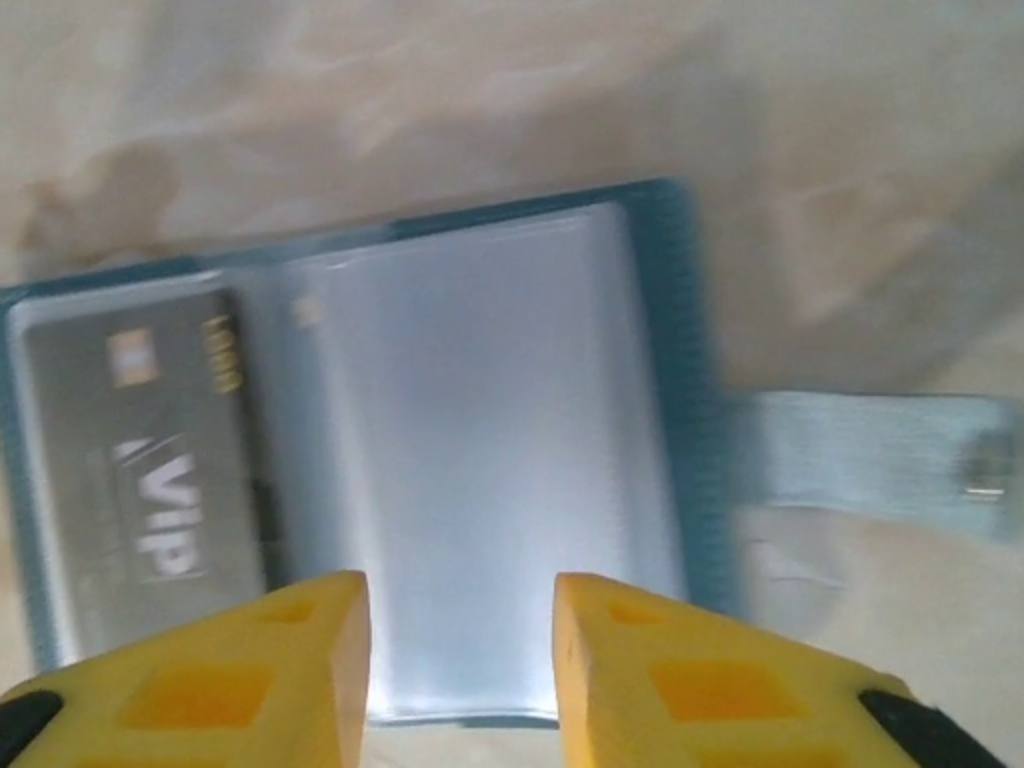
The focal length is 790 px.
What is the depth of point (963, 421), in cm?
13.9
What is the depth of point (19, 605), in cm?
18.7
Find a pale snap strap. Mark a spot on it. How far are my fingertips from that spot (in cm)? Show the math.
Where the fingertips would meet: at (463, 611), depth ≈ 9.3 cm
Pale snap strap: at (941, 461), depth ≈ 14.1 cm
Ahead = object depth - fingertip depth = 14.1 - 9.3 = 4.8 cm
Right of the fingertips ≈ 8.6 cm
Down from the fingertips ≈ -0.9 cm
Total distance = √(ahead² + right² + down²) = √(4.8² + 8.6² + (-0.9)²) = 9.9 cm
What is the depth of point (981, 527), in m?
0.139
